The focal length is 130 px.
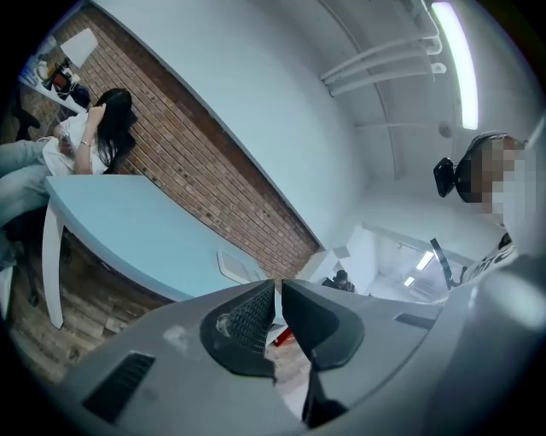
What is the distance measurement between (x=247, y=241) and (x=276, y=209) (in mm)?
458

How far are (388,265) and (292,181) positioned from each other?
5.249 metres

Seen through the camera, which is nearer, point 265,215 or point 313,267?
point 265,215

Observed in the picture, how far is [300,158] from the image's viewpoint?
3.947 ft

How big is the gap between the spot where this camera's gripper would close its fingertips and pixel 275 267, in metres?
1.590

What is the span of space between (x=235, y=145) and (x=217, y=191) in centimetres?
42.4

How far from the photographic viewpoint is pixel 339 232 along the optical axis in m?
1.834

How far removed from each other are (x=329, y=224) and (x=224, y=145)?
5.132 ft

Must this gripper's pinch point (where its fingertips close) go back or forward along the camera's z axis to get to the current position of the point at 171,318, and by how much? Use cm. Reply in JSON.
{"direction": "back", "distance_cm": 6.7}

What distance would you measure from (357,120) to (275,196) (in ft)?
5.737

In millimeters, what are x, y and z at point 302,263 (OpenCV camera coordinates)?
(405, 699, 1840)

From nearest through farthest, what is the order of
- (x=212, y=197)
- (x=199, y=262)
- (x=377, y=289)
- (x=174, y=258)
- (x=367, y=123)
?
1. (x=174, y=258)
2. (x=199, y=262)
3. (x=212, y=197)
4. (x=367, y=123)
5. (x=377, y=289)

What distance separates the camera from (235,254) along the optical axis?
3.200ft

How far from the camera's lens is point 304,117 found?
110.3 cm

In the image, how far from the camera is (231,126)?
0.822 meters

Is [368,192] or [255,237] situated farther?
[368,192]

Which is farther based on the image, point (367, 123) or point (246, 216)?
point (367, 123)

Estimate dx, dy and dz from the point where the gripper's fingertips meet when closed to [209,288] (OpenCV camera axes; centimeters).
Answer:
(-24.1, 20.0, 28.3)

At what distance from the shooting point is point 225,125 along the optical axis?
811mm

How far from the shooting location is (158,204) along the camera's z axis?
0.580 metres

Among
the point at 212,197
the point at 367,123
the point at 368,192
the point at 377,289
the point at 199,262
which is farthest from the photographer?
the point at 377,289

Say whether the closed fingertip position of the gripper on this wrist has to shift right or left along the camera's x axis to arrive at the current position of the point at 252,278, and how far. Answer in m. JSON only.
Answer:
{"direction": "left", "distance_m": 0.143}

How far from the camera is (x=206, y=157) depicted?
35.67 inches

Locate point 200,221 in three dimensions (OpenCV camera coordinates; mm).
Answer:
(-635, 40, 995)

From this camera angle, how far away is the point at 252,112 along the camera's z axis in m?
0.862

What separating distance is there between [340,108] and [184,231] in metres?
2.174

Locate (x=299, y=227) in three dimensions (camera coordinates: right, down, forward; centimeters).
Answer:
(31.4, 13.8, 162.3)
